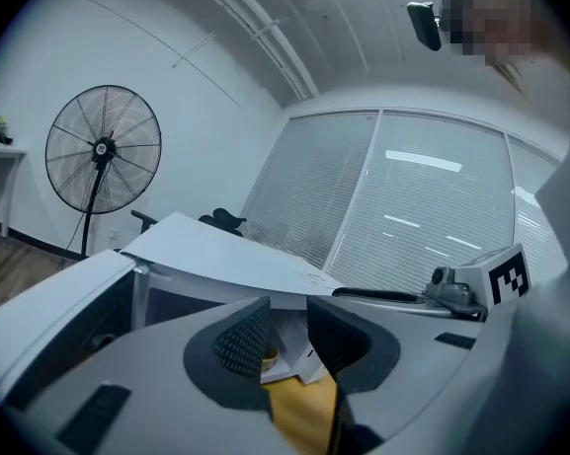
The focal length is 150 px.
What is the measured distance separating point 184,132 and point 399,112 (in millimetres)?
1896

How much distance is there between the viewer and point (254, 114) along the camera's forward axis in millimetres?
1494

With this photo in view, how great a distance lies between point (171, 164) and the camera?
42.57 inches

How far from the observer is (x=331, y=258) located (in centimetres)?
92.2

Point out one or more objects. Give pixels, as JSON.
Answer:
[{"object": "container", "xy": [269, 353]}]

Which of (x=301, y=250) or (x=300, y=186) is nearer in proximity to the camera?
(x=301, y=250)

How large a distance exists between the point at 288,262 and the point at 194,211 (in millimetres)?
1315

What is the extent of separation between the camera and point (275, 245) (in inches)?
48.47

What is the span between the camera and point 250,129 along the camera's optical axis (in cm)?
150.9

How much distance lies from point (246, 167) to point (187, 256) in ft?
5.35

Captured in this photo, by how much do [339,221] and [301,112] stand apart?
1492 millimetres

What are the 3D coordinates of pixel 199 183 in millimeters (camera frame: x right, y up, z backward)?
(-827, 425, -1291)

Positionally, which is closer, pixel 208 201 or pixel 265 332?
pixel 265 332

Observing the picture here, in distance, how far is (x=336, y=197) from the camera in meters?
1.03

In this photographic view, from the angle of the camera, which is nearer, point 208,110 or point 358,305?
point 358,305

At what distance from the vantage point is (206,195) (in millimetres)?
1368

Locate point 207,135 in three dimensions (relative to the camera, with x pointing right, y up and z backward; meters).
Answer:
(-0.757, 0.896, -1.229)

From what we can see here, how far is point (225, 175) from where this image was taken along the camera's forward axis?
1452mm
